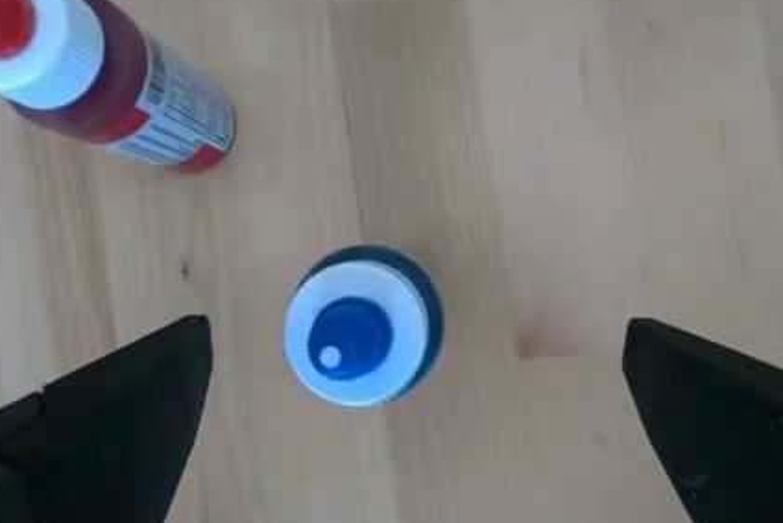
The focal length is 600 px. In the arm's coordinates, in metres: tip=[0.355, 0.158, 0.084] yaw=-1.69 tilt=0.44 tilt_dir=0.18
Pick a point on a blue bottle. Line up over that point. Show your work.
Blue bottle: pixel (362, 320)
Going straight down, the gripper lands at: (427, 343)
Gap right in the picture: about -0.012 m
Gap up in the picture: about 0.005 m
Picture right, in the arm's axes = (cos(yaw), sin(yaw)) = (cos(-1.69), sin(-1.69)) = (-0.119, -0.993)
Picture up, in the arm's axes = (-sin(yaw), cos(yaw)) = (0.993, -0.119)
Move = gap right * picture right + gap up * picture up = -0.012 * (-0.119, -0.993) + 0.005 * (0.993, -0.119) = (0.006, 0.011) m
Goal = tip + move = (0.355, 0.158) + (0.006, 0.011) = (0.361, 0.169) m
Length of the move = sqrt(0.006^2 + 0.011^2) = 0.013 m
Lined up before the move (within 0.02 m)? 0.013 < 0.02, so yes
